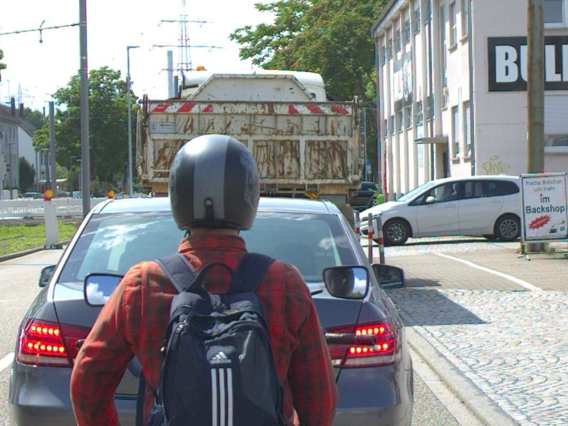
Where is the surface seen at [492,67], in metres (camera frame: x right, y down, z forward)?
(5.40, -3.75, 49.55)

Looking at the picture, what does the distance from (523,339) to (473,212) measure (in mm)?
28443

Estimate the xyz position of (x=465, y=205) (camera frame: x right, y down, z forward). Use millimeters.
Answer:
(4390, -179, 46305)

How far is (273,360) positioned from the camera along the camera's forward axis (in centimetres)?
461

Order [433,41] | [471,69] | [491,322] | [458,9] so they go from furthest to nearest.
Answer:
[433,41] > [458,9] > [471,69] > [491,322]

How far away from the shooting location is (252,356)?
4.61 m

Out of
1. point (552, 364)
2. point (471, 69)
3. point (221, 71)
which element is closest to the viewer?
point (552, 364)

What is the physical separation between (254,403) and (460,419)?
27.3ft

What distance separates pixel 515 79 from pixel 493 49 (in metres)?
0.95

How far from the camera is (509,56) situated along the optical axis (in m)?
49.6

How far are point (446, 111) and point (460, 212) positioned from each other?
17960 millimetres

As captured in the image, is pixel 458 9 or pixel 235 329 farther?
pixel 458 9

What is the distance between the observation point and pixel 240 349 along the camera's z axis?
4.63m

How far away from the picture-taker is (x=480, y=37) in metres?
51.6

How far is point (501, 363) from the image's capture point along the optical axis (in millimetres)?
15894

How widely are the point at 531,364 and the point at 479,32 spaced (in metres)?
37.4

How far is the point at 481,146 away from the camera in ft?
173

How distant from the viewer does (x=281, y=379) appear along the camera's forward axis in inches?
188

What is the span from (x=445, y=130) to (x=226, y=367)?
5951cm

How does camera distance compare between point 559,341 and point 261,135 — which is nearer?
point 559,341

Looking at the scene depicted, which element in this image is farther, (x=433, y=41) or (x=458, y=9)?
(x=433, y=41)

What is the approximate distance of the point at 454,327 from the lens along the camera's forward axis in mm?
19901

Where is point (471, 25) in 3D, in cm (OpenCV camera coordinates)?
(546, -540, 5570)
